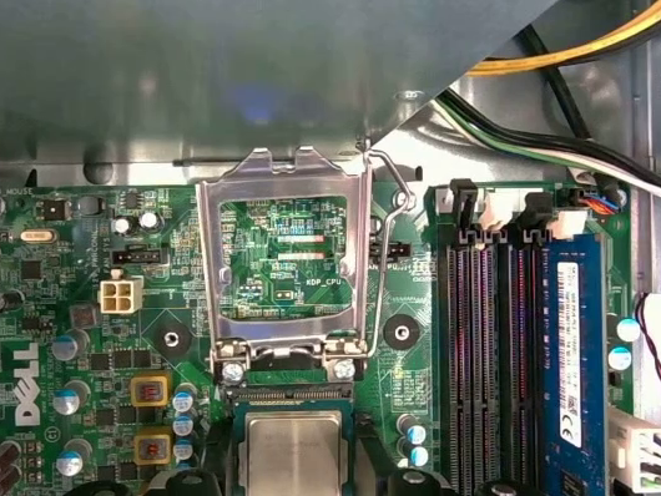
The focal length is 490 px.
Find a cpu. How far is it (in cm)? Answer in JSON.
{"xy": [291, 464], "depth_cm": 15.1}
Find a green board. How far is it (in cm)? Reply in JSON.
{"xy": [25, 313], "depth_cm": 15.6}
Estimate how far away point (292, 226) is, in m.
0.161
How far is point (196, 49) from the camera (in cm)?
7.1
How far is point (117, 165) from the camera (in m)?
0.164
